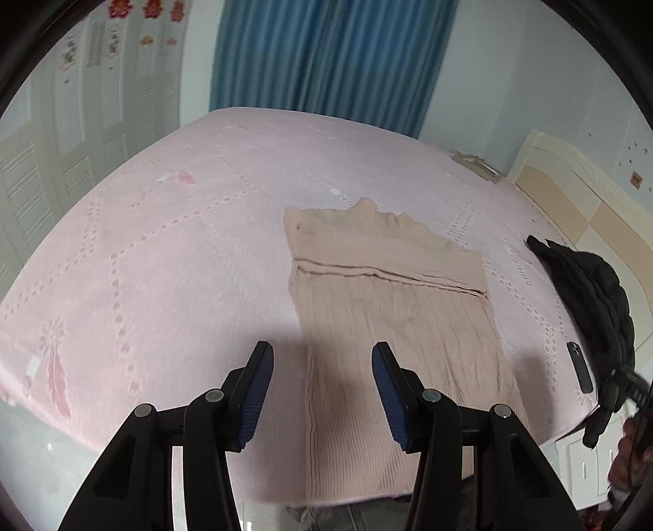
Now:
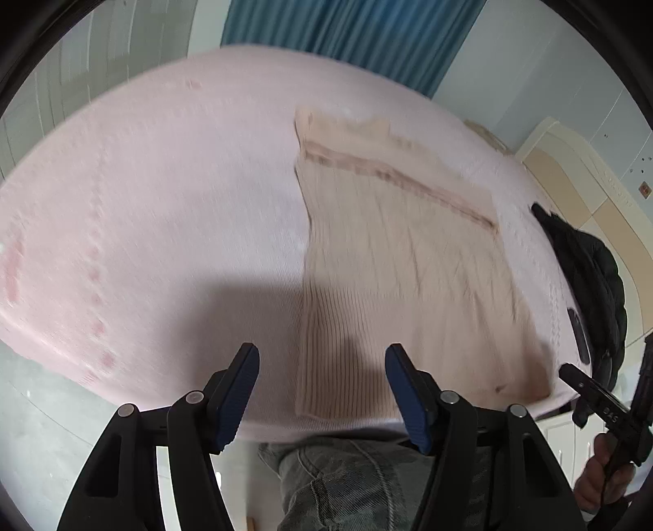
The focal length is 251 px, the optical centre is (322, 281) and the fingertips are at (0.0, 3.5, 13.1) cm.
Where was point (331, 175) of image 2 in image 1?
[322, 289]
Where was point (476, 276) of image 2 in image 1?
[459, 361]
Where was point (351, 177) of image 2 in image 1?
[340, 286]
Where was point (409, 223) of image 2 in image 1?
[395, 326]
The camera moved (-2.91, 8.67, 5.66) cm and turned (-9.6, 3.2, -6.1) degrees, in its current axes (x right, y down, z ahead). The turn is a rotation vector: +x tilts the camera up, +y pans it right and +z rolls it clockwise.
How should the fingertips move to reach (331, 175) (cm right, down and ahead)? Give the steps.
In image 1: (322, 289)
Lens distortion: too large to triangulate
Depth ~ 29.8 cm
Right of the camera ~ 1.1 cm
Down from the camera ~ -13.5 cm
Offset = (right, down, depth) - fingertips = (1.1, -13.5, 29.8) - (0.0, 3.5, 13.1) = (1.1, -17.0, 16.7) cm
If I closed now, would that point be between the fingertips? no
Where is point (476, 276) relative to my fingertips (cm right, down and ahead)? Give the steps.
In image 1: (459, 361)
Lens distortion: too large to triangulate
Depth ~ 28.0 cm
Right of the camera ~ 19.8 cm
Down from the camera ~ -0.7 cm
Offset = (right, down, depth) - fingertips = (19.8, -0.7, 28.0) - (0.0, 3.5, 13.1) = (19.8, -4.2, 14.9) cm
If I closed now, would that point be between the fingertips? no
